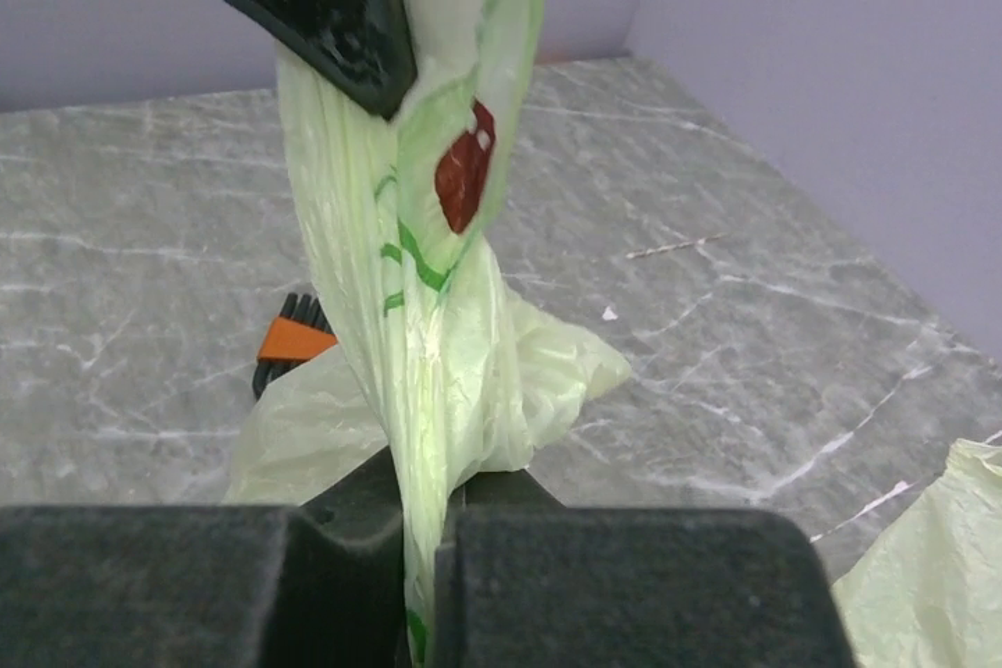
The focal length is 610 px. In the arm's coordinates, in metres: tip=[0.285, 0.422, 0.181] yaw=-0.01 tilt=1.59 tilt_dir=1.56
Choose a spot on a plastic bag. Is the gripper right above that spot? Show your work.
Plastic bag: pixel (472, 372)
Going straight down, the gripper lands at: (453, 407)
Offset right in the picture ≈ -0.002 m
Offset up in the picture ≈ -0.023 m (measured in the arm's xy plane; from this camera angle, the point appears above the landing spot)
Picture right, in the arm's axes = (cos(yaw), sin(yaw)) = (cos(-0.01), sin(-0.01)) = (1.000, -0.010)
Picture up, in the arm's axes = (-sin(yaw), cos(yaw)) = (0.010, 1.000)
Move = offset right × picture right + offset up × picture up = -0.002 × (1.000, -0.010) + (-0.023) × (0.010, 1.000) = (-0.002, -0.023) m
Target = tip + move = (0.285, 0.422) + (-0.002, -0.023) = (0.283, 0.399) m
Distance to move = √((-0.002)² + (-0.023)²) = 0.023 m
Lined up (within 0.02 m)? 0.023 ≥ 0.02, so no
